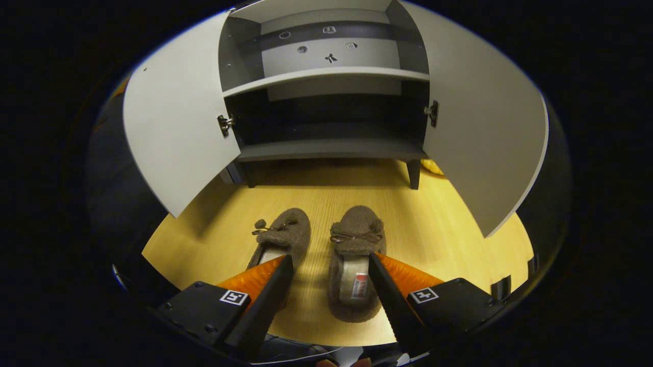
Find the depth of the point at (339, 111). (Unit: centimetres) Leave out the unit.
57.5
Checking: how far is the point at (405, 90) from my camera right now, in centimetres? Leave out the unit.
42.1
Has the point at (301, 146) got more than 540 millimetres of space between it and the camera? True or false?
false
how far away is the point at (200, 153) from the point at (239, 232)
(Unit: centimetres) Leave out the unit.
21.9
